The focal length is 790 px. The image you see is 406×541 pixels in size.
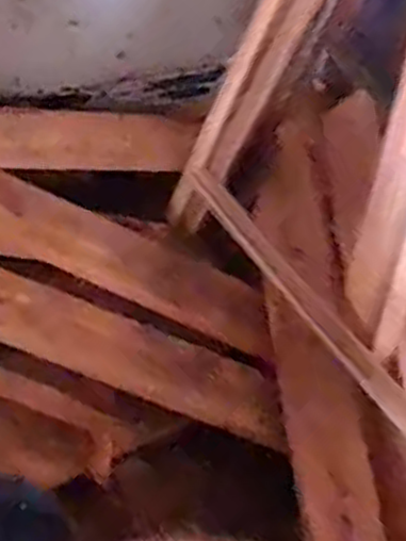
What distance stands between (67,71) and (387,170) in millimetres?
278

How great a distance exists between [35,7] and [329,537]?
0.443 metres

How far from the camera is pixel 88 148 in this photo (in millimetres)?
656

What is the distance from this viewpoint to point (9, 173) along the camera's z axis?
62.4 centimetres

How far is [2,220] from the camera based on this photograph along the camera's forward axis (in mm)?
620

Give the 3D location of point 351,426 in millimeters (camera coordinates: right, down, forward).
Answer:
(106, 111, 617)

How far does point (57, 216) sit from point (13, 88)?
12.2 cm

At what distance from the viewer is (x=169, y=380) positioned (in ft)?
2.078

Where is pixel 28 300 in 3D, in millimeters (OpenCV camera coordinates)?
(-140, 24, 627)

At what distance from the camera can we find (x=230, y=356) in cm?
64.3

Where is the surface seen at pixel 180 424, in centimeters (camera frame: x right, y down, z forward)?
(-1.9, 11.6, 63.1)

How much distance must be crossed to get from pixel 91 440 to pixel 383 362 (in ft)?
0.752

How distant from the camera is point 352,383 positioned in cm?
62.7

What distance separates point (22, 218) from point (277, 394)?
241 millimetres

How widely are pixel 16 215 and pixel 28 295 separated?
0.065 meters

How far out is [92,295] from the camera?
25.11 inches

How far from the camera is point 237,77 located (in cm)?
63.1

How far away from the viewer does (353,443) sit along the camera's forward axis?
613 millimetres
